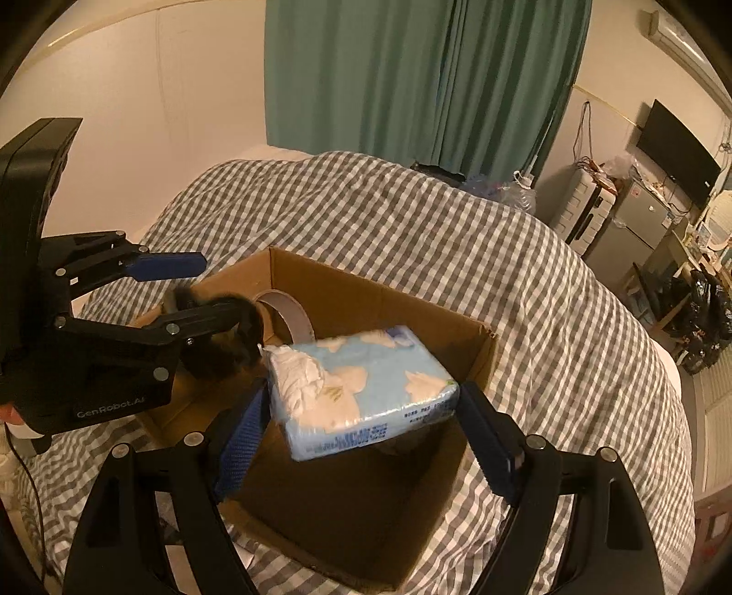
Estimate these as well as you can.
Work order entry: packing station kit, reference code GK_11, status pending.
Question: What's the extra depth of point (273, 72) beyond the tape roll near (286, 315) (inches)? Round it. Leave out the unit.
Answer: 15

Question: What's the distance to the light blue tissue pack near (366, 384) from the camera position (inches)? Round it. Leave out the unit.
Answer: 4

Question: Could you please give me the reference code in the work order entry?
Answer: GK_11

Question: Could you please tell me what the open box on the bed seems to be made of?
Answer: Brown cardboard

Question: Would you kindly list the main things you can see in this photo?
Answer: There is a tissue pack, an open box, a roll of tape, a checked bedspread, green curtains, a wall-mounted screen, an air conditioner and black gripper parts.

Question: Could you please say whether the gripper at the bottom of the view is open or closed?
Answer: It is partly open, with its jaws closed around a soft pack.

